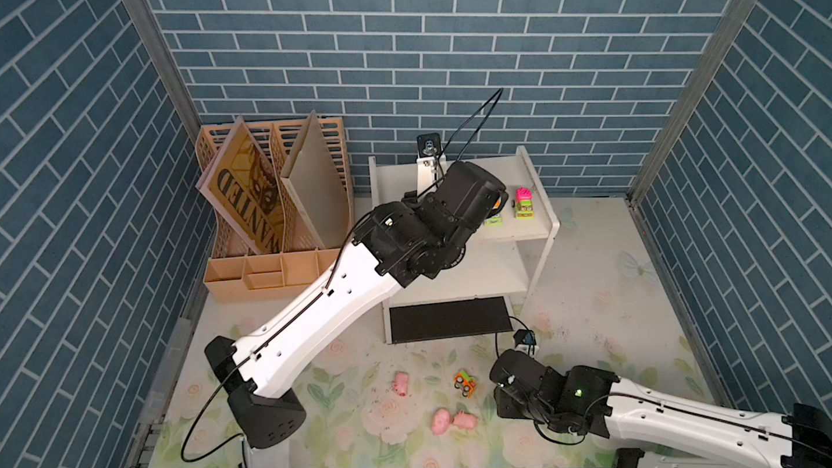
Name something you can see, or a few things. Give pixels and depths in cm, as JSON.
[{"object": "wanted poster book", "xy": [241, 179], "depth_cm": 94.5}]
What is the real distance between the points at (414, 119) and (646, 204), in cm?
71.7
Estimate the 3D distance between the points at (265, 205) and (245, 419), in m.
0.697
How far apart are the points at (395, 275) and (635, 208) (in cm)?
108.2
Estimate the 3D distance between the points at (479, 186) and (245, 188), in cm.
66.6
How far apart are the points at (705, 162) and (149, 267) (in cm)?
125.7
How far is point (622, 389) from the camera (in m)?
0.549
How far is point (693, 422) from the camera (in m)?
0.490
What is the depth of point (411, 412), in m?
0.853
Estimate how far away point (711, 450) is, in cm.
48.0
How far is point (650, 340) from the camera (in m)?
0.959
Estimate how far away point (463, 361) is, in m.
0.923
